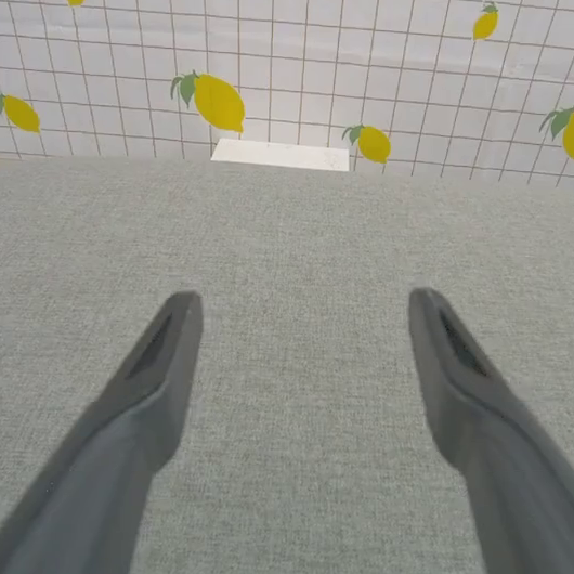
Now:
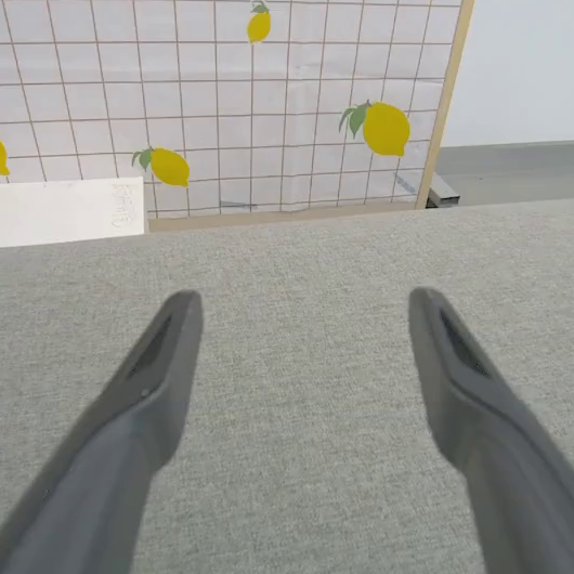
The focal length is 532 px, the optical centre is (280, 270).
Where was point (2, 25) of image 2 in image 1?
[268, 5]
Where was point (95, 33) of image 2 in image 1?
[341, 19]
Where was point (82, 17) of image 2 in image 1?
[333, 4]
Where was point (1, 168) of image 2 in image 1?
[237, 126]
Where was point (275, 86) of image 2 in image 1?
[487, 81]
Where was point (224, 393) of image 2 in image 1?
[491, 271]
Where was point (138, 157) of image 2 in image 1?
[348, 132]
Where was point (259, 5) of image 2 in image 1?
[489, 6]
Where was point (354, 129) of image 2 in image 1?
[555, 132]
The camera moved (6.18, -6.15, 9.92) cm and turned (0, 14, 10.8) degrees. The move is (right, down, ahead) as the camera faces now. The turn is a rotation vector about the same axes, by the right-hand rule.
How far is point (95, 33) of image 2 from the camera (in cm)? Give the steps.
Match in image 1: (341, 19)
Lens distortion: small
With the camera's turn undone = (341, 19) rotated by (0, -14, -10.8) degrees = (162, 21)
Shift in x = 162 - 95 = 67 px
Pixels from centre = 162 - 280 = -118 px
Depth = (focal length · move right - pixels from centre · move ahead) / shift = (532 · 6.18 - (-118) · 9.92) / 67 = (3287.76 - (-1170.56)) / 67 = 4458.32 / 67 = 66.5 cm
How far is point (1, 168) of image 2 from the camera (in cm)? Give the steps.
Match in image 1: (237, 126)
Lens distortion: small
With the camera's turn undone = (237, 126) rotated by (0, -14, -10.8) degrees = (73, 142)
Shift in x = 73 - 1 = 72 px
Pixels from centre = 73 - 280 = -207 px
Depth = (focal length · move right - pixels from centre · move ahead) / shift = (532 · 6.18 - (-207) · 9.92) / 72 = (3287.76 - (-2053.44)) / 72 = 5341.2 / 72 = 74.2 cm
